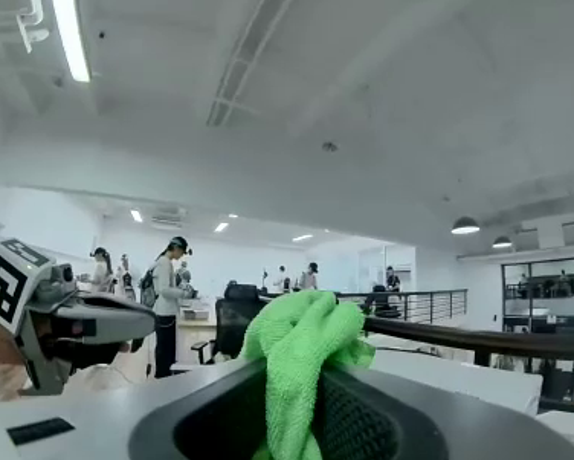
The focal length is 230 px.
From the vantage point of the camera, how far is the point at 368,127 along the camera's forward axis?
10.189 feet

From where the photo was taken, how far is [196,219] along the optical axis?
532.1 cm

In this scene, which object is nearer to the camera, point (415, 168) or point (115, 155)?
point (115, 155)

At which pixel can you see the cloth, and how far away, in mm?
(299, 361), 86 mm

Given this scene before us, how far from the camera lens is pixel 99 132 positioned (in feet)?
8.346

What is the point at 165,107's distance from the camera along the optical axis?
281.9 cm

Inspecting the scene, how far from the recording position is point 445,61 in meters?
1.986

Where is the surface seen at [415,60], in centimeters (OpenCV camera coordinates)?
(141.4, -192.5, 208.9)

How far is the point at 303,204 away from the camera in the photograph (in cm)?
355.5

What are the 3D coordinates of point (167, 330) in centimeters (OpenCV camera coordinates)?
(-130.2, 106.6, 219.1)

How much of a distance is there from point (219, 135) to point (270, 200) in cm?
121.3

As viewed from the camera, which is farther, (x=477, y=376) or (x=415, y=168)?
(x=415, y=168)

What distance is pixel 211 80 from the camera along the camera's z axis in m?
2.477

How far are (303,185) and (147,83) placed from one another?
2563 millimetres

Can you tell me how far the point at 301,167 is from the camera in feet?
11.607

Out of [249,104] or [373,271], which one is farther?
[373,271]

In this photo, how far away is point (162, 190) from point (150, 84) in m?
1.362

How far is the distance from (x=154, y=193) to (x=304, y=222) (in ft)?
7.064
